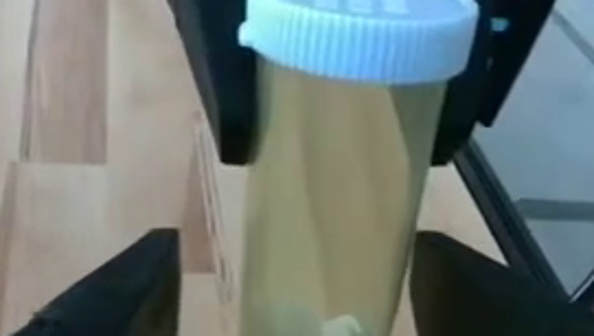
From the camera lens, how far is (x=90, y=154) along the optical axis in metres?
0.330

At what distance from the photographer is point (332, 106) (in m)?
0.091

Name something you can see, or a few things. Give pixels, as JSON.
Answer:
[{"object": "pale yellow medicine bottle", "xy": [334, 214]}]

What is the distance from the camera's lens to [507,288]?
3.42 inches

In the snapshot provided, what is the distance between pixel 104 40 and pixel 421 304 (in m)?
0.343

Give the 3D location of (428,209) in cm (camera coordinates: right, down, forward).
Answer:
(6.4, 2.0, 35.5)

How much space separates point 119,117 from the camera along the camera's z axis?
0.355 metres

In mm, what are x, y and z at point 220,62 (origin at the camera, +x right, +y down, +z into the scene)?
(-12, -17, 112)

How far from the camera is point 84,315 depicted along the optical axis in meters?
0.074

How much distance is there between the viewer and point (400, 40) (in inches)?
3.40

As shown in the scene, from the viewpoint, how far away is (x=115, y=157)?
1.093ft

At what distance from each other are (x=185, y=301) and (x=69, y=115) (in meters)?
0.126

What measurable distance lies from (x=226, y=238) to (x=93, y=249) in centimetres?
5.8

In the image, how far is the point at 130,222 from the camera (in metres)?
0.304
